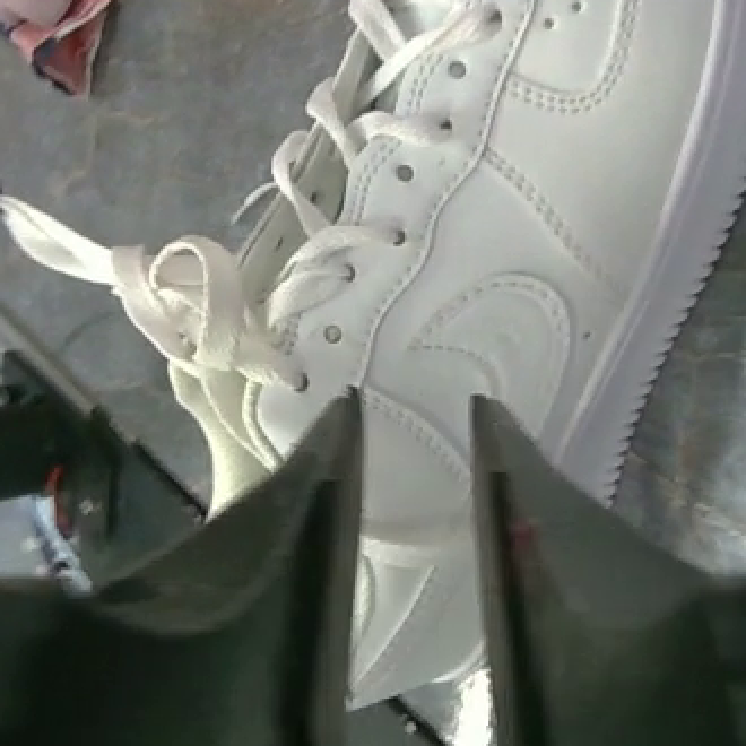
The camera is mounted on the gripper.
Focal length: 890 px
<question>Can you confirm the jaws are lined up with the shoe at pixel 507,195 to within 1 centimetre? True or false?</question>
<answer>False.</answer>
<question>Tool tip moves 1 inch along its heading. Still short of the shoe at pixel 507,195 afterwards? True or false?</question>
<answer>True.</answer>
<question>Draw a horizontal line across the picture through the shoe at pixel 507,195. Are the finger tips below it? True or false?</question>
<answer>True.</answer>
